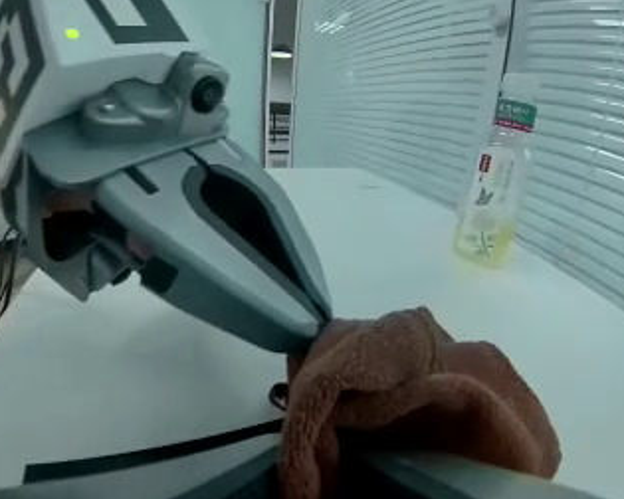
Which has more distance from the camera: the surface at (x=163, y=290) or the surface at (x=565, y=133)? surface at (x=565, y=133)
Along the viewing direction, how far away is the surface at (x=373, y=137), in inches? 31.3
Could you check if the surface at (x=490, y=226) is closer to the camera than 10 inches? No.
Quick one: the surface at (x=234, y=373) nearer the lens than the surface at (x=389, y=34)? Yes.
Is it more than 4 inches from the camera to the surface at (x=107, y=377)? Yes.
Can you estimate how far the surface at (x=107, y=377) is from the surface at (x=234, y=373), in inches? 3.1
